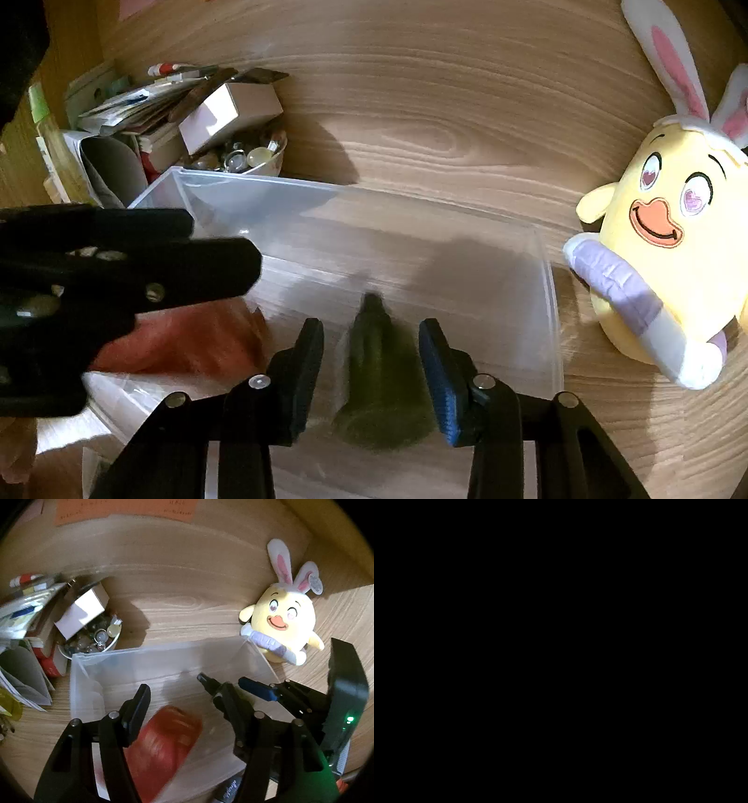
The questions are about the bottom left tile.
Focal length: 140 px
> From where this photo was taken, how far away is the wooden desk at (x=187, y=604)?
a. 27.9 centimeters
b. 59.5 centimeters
a
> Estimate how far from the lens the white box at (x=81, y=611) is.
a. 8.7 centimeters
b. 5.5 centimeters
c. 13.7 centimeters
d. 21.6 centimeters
c
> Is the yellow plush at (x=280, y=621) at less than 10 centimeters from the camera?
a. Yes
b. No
b
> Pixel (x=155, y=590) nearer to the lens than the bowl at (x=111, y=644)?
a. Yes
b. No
b
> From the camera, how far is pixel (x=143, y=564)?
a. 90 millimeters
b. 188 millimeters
b
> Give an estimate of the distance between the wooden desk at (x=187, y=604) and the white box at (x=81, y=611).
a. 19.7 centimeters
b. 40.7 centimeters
a
